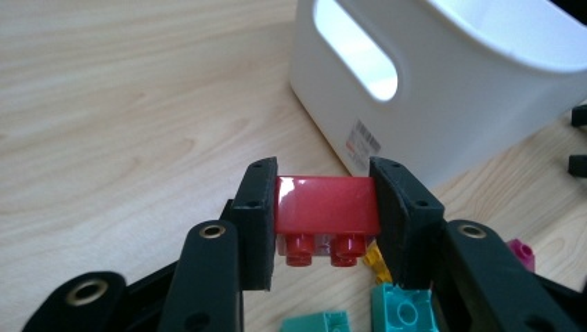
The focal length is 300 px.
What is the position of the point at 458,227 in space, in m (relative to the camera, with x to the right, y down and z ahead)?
(0.039, 0.015, 0.070)

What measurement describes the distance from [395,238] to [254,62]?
261 mm

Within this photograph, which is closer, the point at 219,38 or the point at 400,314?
the point at 400,314

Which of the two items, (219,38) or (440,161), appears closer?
(440,161)

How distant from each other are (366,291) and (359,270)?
1.4 centimetres

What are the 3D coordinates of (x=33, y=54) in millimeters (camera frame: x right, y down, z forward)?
(-224, -96, 257)

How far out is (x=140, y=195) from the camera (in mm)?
212

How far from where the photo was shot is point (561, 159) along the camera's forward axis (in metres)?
0.307

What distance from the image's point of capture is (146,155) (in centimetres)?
22.8

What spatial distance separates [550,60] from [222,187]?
1.118 feet

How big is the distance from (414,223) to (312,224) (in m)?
0.028

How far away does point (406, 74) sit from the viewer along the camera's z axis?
150 millimetres

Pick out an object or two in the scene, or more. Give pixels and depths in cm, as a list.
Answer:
- handle cut-out (359, 56): 32.0 cm
- white bin (442, 76): 13.4 cm
- red brick (327, 204): 9.1 cm

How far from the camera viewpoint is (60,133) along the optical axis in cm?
22.5

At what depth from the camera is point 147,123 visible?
243 mm

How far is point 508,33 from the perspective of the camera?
320mm

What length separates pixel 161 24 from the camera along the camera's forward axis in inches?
12.02

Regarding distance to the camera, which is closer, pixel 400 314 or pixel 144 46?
pixel 400 314
